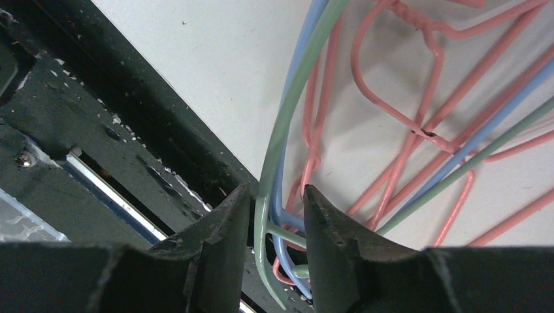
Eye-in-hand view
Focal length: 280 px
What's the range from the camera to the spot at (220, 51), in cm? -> 15.1 centimetres
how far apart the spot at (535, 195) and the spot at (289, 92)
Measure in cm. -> 16.6 centimetres
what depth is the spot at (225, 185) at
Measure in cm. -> 19.6 centimetres
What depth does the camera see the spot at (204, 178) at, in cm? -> 19.7 centimetres
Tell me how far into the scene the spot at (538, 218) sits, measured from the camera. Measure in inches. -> 7.0 inches
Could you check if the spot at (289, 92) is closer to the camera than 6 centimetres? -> nope
